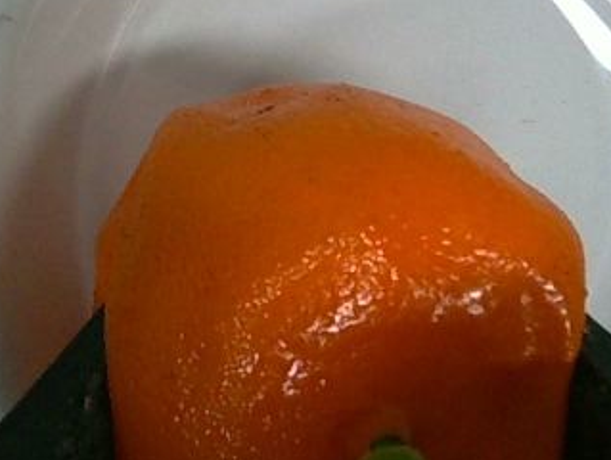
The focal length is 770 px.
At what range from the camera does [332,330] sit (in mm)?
74

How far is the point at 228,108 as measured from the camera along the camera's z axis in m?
0.092

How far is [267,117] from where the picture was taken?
86mm

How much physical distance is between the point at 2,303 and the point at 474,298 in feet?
0.219

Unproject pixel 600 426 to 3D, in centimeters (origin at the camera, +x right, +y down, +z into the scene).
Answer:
(3.1, 2.0, 8.3)

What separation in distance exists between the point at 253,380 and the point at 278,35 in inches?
3.16

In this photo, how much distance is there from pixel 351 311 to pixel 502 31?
0.311 feet

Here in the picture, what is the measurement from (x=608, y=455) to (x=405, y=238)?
3.2 cm

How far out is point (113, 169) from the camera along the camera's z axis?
125 millimetres

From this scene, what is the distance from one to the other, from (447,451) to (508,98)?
3.59 inches

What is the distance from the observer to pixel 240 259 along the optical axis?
0.074 meters

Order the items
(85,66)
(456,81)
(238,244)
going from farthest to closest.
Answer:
(456,81), (85,66), (238,244)

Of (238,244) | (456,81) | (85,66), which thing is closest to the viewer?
(238,244)

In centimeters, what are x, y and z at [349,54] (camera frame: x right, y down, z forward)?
(0.8, -3.2, 14.0)

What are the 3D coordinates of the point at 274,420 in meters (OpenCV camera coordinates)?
(-0.003, 0.018, 0.074)

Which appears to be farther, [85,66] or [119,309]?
[85,66]

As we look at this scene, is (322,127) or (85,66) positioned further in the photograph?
(85,66)

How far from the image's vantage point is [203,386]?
7.3 centimetres

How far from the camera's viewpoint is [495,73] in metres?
0.151

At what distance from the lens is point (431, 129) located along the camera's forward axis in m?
0.087

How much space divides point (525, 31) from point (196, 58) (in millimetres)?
66

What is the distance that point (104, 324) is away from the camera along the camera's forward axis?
0.084m
